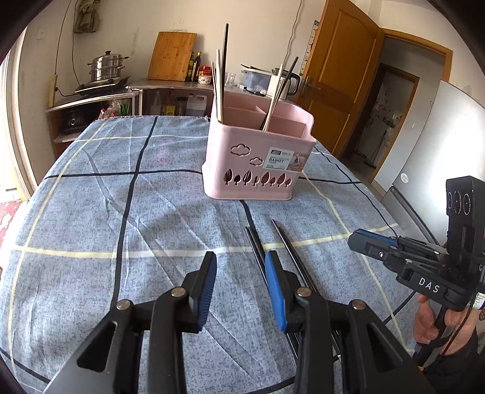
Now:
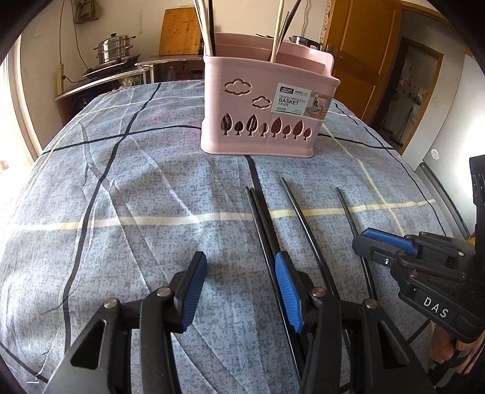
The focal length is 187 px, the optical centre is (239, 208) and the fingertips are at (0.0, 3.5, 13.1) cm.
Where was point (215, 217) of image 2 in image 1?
[225, 249]
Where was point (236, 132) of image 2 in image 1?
[234, 183]
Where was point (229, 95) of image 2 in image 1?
[233, 155]
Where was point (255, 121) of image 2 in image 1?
[249, 175]
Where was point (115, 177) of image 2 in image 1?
[139, 215]
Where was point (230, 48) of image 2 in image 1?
[234, 111]
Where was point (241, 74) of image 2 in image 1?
[244, 140]
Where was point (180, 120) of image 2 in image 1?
[183, 164]
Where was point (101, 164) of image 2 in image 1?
[121, 200]
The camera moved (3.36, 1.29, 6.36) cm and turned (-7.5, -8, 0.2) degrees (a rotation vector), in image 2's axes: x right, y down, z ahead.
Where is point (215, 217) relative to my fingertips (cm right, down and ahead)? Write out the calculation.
In image 1: (225, 249)
Lens distortion: small
Corrected for the turn = (225, 249) rotated by (7.5, 8, -0.2) degrees = (251, 224)
Shift in x = 251 − 215 = 36 px
Pixels from centre = 251 − 239 = 12 px
Depth = (focal length × move right − pixels from centre × move ahead) ÷ shift = (187 × 3.36 − 12 × 6.36) ÷ 36 = (628.32 − 76.32) ÷ 36 = 552 ÷ 36 = 15.3 cm
Right of the camera = (x − centre x) × depth ÷ focal length = (215 − 239) × 15.3 ÷ 187 = -2.0 cm
Down from the camera = (y − centre y) × depth ÷ focal length = (217 − 208) × 15.3 ÷ 187 = 0.7 cm
From the fingertips = (right, down, depth) − fingertips = (-2.0, 0.7, 15.3) − (0.0, 3.5, 13.1) = (-2.0, -2.8, 2.2) cm
Is that point where the fingertips would close? no
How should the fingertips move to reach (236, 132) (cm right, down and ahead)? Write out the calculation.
In image 1: (234, 183)
Lens distortion: too large to triangulate
Depth ≈ 19.4 cm
Right of the camera ≈ -0.4 cm
Down from the camera ≈ -8.3 cm
From the fingertips = (right, down, depth) − fingertips = (-0.4, -8.3, 19.4) − (0.0, 3.5, 13.1) = (-0.4, -11.8, 6.3) cm
Is that point where the fingertips would close? no
